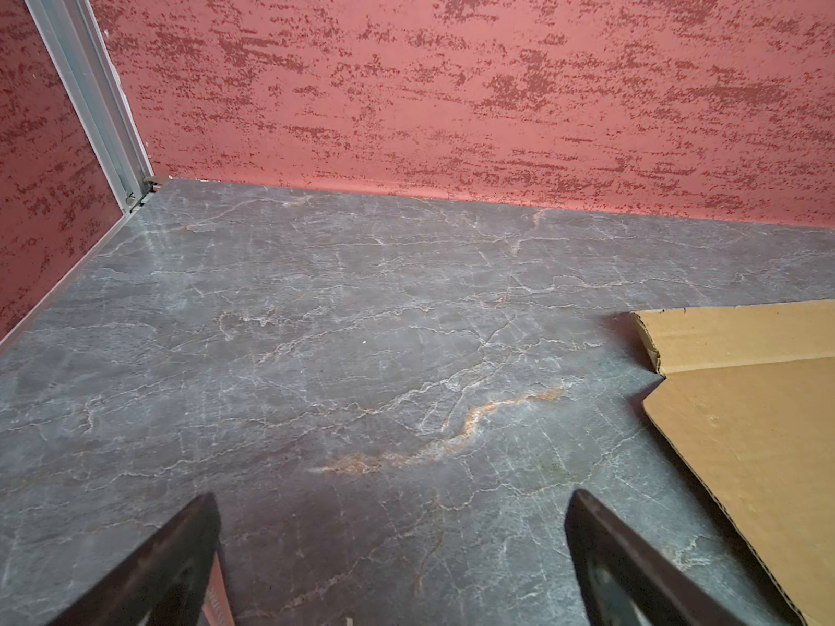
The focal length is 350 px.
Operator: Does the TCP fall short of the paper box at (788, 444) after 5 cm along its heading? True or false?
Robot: true
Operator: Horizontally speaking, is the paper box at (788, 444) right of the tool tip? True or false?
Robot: true
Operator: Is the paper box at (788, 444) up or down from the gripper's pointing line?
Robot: down
